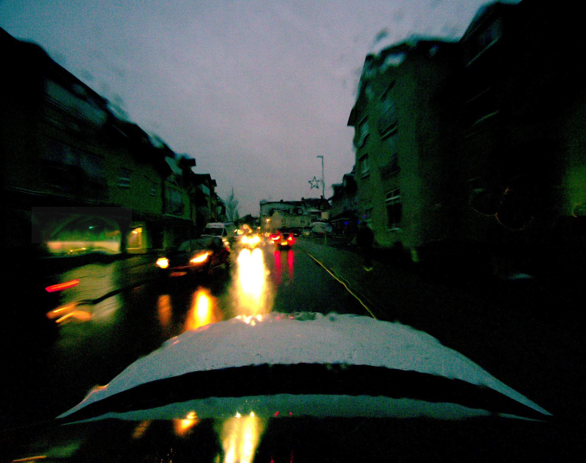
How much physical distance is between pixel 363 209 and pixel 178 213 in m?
16.8

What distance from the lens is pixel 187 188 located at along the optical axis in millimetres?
23028

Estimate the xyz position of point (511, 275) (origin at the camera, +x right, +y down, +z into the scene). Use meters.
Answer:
(5.17, 1.08, 5.28)

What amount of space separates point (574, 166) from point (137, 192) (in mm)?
19499

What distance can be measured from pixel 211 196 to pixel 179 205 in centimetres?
1544

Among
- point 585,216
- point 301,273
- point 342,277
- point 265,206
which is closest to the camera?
point 585,216

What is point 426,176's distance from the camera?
1069 cm

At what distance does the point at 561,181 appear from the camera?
13.5 ft

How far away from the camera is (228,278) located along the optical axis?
7250 millimetres

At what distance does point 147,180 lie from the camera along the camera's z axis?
16.3m

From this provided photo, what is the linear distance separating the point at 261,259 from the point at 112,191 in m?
9.58

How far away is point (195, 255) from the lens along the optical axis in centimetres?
745

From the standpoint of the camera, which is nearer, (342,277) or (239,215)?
(342,277)

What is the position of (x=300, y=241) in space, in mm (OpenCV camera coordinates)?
(295, 963, 19383)

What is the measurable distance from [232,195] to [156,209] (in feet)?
49.9

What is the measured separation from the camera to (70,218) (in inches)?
401

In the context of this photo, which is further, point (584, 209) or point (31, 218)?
point (31, 218)

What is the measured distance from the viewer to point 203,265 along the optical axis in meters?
7.47

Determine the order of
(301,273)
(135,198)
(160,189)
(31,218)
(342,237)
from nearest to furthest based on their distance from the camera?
(301,273) < (31,218) < (135,198) < (160,189) < (342,237)

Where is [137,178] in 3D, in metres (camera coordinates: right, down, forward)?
(-10.93, -3.46, 14.99)

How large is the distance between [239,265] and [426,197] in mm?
9560

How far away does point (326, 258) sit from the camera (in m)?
11.8
